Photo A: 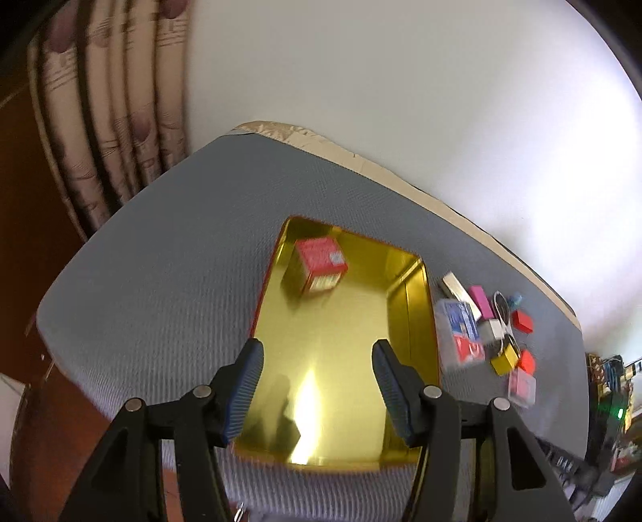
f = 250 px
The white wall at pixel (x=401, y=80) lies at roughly 0.358 m from the camera.
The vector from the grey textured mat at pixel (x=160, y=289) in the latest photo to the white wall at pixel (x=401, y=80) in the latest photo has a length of 0.546 m.
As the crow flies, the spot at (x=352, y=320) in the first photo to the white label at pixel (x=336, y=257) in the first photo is 0.077 m.
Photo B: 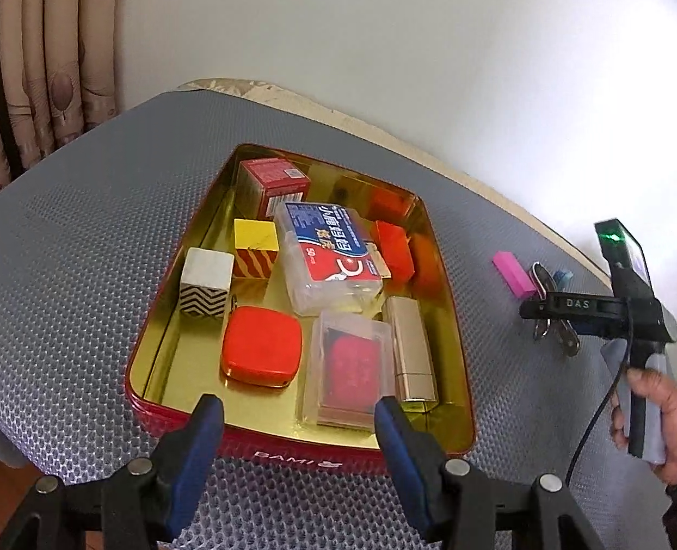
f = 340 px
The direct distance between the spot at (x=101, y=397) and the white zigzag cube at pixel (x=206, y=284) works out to 0.100 m.
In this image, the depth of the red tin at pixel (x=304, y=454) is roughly 0.149 m.
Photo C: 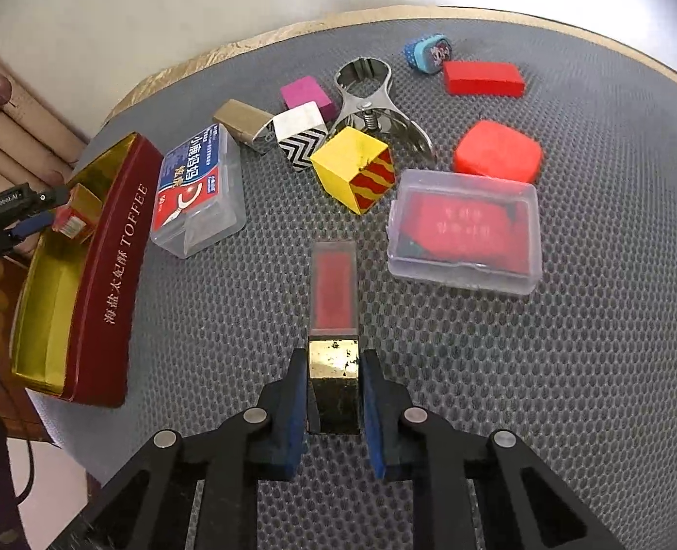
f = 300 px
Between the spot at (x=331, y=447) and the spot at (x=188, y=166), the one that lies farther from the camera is the spot at (x=188, y=166).
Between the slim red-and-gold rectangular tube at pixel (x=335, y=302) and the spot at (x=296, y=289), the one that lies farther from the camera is the spot at (x=296, y=289).
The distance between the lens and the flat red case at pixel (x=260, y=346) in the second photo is 0.199 m.
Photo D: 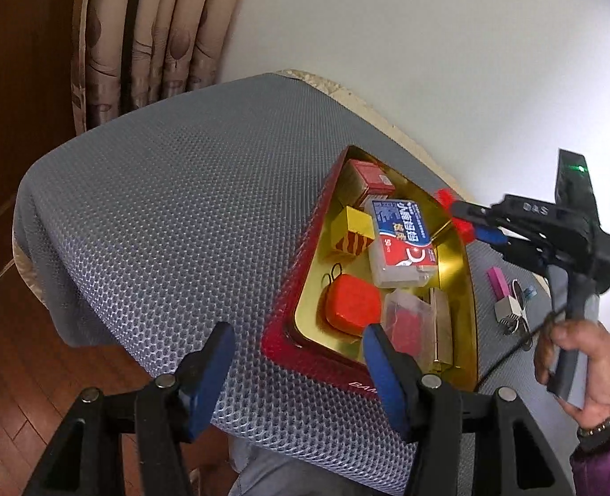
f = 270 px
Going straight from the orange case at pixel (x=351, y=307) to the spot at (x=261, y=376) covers 0.093 m.
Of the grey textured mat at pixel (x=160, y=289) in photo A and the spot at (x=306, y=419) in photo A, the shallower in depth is the spot at (x=306, y=419) in photo A.
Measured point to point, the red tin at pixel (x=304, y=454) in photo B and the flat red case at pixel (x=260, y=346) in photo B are 0.075 m apart.
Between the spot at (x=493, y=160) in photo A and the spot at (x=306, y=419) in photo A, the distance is 0.591 m.
